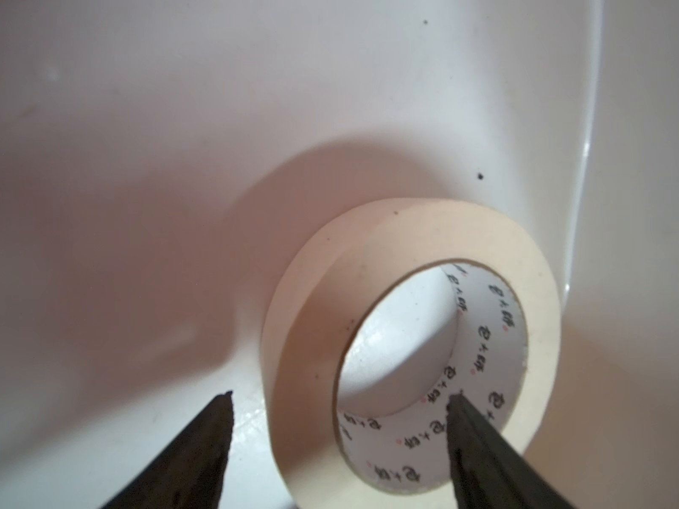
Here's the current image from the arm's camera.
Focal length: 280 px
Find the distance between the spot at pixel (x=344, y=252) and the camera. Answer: 80 mm
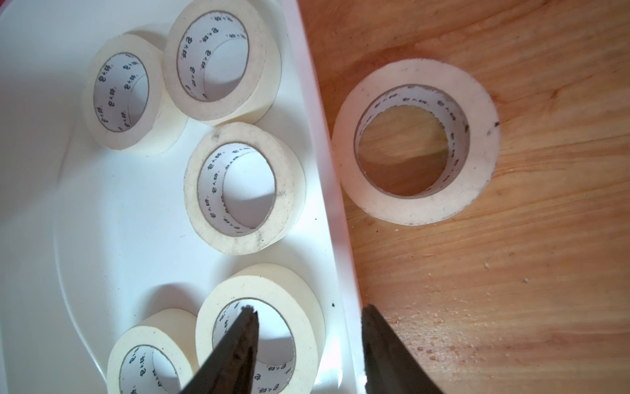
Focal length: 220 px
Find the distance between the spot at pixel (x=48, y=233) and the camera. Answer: 255 mm
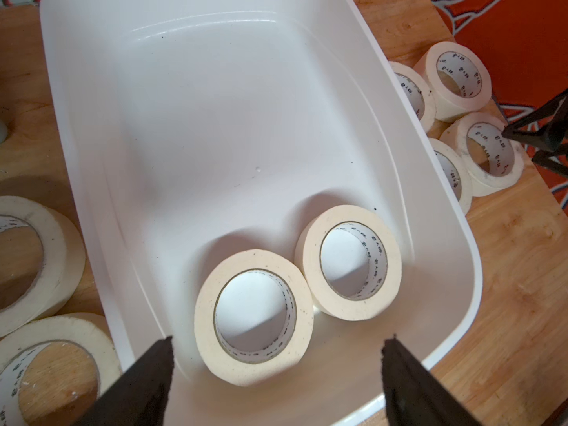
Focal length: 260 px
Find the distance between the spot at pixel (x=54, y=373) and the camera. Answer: 239 mm
